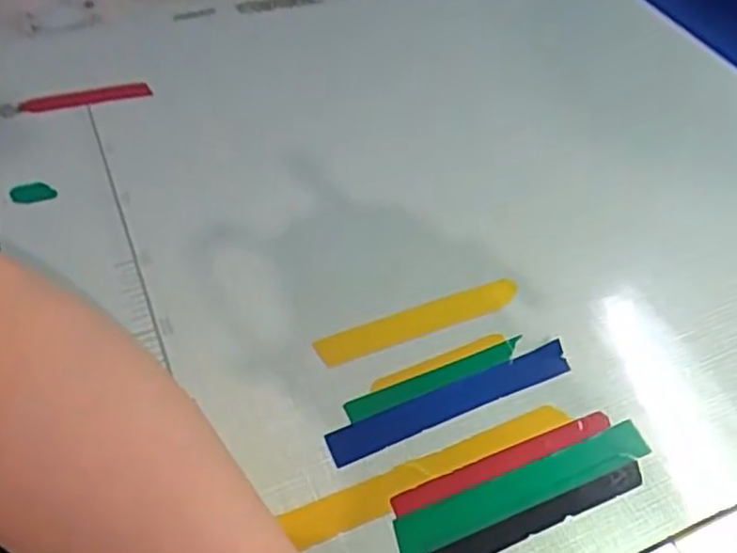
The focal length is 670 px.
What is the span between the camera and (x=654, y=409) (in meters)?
0.315

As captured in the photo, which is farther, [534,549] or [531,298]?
[531,298]

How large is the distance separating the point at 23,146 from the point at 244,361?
0.219 m

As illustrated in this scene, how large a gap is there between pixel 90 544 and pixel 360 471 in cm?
11.2

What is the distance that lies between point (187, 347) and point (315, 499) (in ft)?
0.326

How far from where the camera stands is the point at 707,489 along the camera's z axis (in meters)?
0.293

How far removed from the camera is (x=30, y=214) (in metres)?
0.376

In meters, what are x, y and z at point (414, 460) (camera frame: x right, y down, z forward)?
(0.020, 0.080, 0.293)

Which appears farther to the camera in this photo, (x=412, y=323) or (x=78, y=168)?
(x=78, y=168)

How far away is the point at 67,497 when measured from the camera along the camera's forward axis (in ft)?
0.718

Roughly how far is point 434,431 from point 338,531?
0.201 ft

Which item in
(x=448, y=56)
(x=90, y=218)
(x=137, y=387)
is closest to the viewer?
(x=137, y=387)

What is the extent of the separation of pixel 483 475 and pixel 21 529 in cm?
18.0

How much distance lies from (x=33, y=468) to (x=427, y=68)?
1.859ft

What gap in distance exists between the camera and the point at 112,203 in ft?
1.257

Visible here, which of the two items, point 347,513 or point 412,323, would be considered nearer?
point 347,513

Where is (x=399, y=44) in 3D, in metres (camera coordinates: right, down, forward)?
(0.028, -0.205, 0.593)

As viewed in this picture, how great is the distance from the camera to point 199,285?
0.353 metres

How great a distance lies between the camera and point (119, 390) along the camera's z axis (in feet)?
0.811

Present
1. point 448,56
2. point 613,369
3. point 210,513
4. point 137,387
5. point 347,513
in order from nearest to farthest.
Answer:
1. point 210,513
2. point 137,387
3. point 347,513
4. point 613,369
5. point 448,56

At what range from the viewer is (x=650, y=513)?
0.285 metres

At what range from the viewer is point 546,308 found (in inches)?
13.57

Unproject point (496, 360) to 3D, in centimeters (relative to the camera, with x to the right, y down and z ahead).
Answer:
(6.3, 4.1, 32.8)
